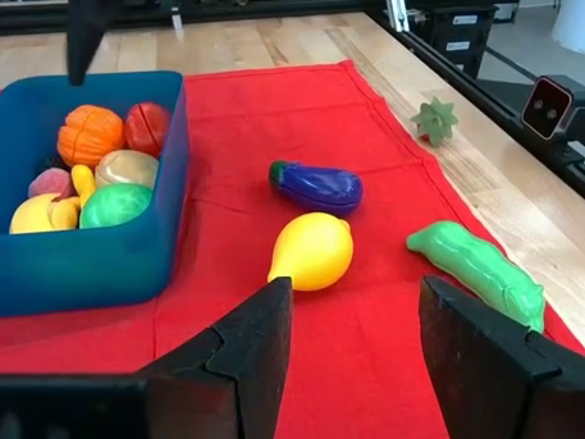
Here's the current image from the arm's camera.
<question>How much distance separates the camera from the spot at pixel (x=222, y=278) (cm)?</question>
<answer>24.7 centimetres</answer>
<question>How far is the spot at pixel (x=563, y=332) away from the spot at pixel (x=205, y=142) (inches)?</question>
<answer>12.0 inches</answer>
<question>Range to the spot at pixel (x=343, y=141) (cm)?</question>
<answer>37.1 centimetres</answer>
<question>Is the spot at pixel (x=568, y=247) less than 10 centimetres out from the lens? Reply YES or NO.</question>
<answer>NO</answer>
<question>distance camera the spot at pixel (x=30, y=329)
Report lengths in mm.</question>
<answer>231 millimetres</answer>
